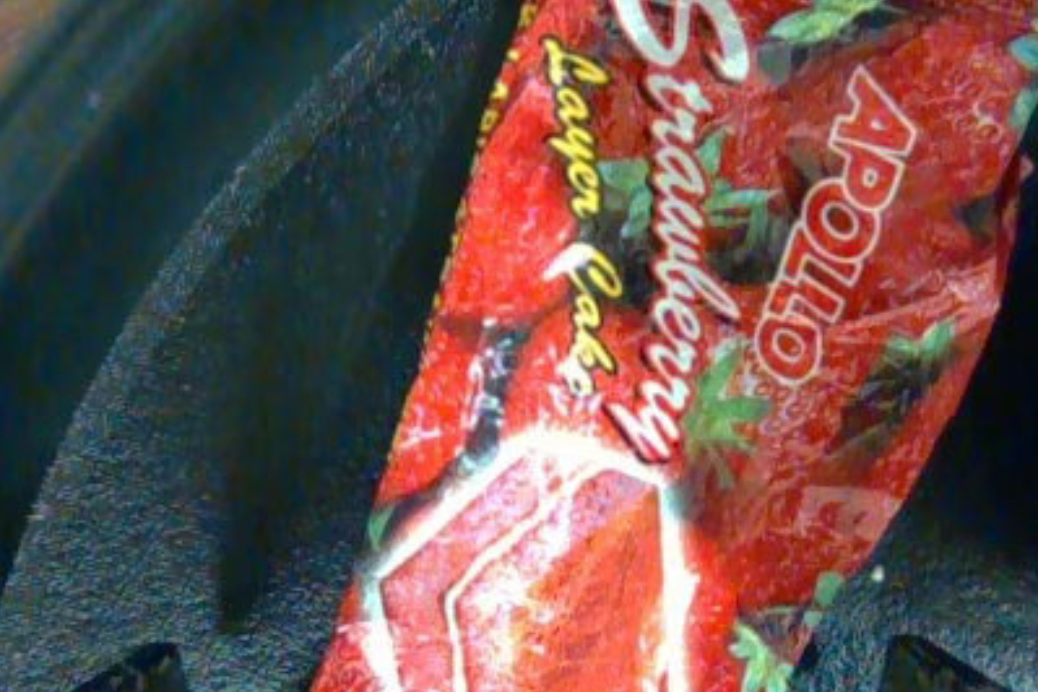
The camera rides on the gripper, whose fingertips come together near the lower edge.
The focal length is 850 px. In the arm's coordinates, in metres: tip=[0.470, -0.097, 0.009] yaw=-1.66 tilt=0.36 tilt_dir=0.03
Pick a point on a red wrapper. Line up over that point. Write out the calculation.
Red wrapper: at (721, 295)
Spot straight below the gripper: (533, 679)
Gap right in the picture: about 0.021 m
Gap up in the picture: about 0.044 m
Picture right, in the arm's axes = (cos(yaw), sin(yaw)) = (cos(-1.66), sin(-1.66)) = (-0.089, -0.996)
Picture up, in the arm's axes = (-sin(yaw), cos(yaw)) = (0.996, -0.089)
Move = gap right * picture right + gap up * picture up = 0.021 * (-0.089, -0.996) + 0.044 * (0.996, -0.089) = (0.042, -0.025) m
New position = tip + move = (0.470, -0.097) + (0.042, -0.025) = (0.512, -0.122) m
Length of the move = sqrt(0.042^2 + (-0.025)^2) = 0.049 m
Already lined up (within 0.02 m)? 0.049 >= 0.02, so no
